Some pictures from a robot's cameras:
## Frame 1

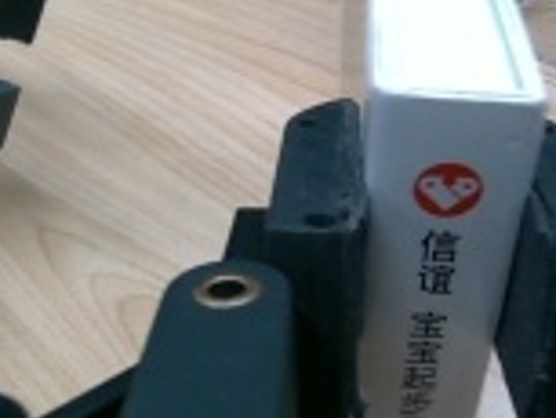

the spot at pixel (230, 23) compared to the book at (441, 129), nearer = book at (441, 129)
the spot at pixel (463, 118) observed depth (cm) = 7.2
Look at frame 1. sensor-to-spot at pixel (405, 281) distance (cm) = 8.4
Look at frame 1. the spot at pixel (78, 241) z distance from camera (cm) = 25.4
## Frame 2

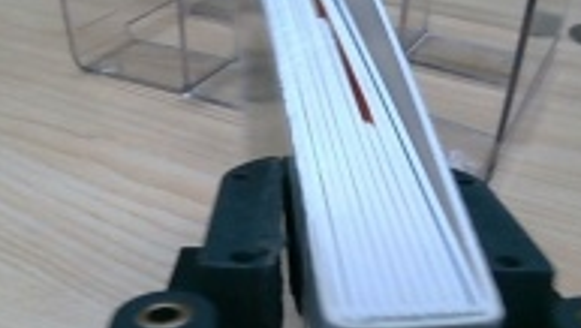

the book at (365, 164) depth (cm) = 8.7
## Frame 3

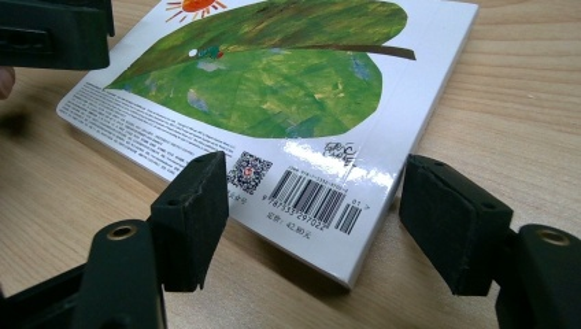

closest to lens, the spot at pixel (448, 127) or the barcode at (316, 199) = barcode at (316, 199)
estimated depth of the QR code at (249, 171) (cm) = 10.2
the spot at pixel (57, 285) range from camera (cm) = 6.0
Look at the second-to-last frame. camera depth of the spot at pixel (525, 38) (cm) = 24.3
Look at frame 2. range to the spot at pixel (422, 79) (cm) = 37.1
